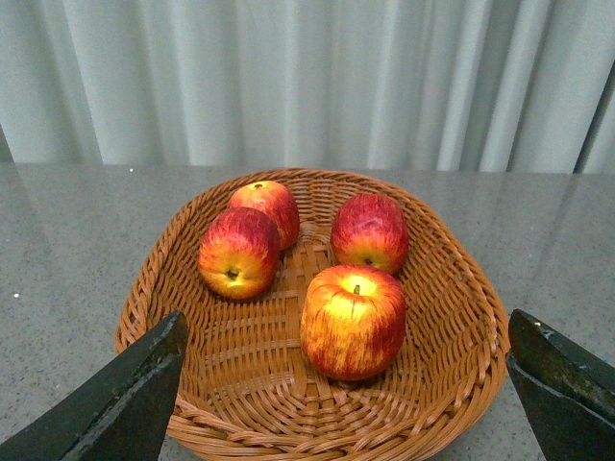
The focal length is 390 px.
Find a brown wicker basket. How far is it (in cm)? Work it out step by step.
Position in the image: (253, 402)
Endpoints: (121, 315), (505, 313)
Span in the image = √((505 - 121)² + (315 - 313)²) = 384 px
Actual span ≈ 23.5 cm
Depth = focal length · actual span / span in the image = 390 · 23.5 / 384 = 23.9 cm
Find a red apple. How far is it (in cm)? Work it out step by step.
Position in the image: (370, 230)
Endpoints: (333, 223), (409, 238)
Span in the image = √((409 - 333)² + (238 - 223)²) = 77 px
Actual span ≈ 6.6 cm
Depth = focal length · actual span / span in the image = 390 · 6.6 / 77 = 33.4 cm
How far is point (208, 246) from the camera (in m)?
0.298
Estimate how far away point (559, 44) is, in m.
0.568
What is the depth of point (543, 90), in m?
0.604
